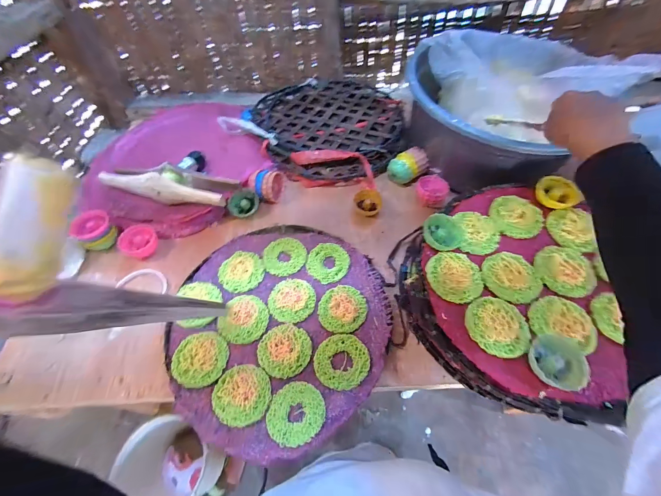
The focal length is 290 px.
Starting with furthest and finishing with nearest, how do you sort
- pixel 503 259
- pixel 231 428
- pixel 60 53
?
pixel 60 53 → pixel 503 259 → pixel 231 428

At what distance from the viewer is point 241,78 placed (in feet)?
3.109

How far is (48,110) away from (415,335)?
3.453 ft

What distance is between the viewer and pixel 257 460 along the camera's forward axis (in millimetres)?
370

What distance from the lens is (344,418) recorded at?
0.399 meters

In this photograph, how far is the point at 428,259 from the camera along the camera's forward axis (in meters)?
0.443

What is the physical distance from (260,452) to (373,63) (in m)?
1.047

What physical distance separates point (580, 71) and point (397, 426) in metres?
1.257

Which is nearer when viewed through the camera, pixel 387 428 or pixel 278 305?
pixel 278 305

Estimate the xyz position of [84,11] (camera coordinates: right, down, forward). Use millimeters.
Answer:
(-648, -621, 775)

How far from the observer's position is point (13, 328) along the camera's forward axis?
183 millimetres

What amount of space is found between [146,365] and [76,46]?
0.901 meters

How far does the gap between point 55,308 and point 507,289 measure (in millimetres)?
488

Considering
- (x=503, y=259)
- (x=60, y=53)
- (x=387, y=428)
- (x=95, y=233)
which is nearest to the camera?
(x=503, y=259)

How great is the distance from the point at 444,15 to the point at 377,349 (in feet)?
3.096

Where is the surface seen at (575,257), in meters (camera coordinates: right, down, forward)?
(0.361, 0.014, 0.435)

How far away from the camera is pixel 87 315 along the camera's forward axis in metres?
0.209

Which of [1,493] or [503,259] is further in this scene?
[503,259]

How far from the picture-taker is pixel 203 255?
578 millimetres

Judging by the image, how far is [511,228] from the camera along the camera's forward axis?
48.0 centimetres

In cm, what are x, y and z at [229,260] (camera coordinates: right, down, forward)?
(-18.5, 2.3, 53.8)

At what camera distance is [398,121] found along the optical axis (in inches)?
28.77

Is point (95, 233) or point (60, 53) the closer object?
point (95, 233)
